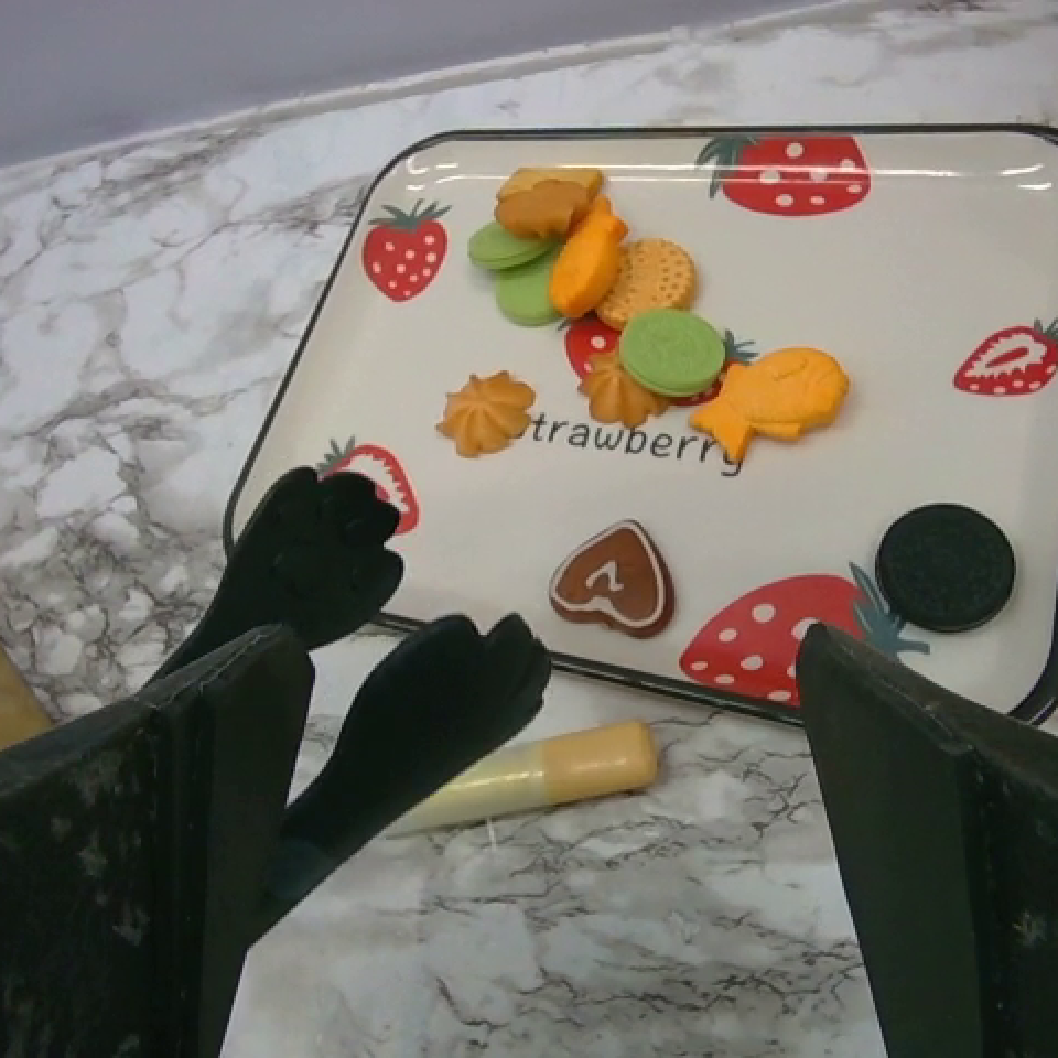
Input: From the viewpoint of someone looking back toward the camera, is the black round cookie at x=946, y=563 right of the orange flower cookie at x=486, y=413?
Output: No
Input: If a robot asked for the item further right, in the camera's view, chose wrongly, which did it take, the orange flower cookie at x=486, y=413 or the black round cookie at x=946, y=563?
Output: The orange flower cookie
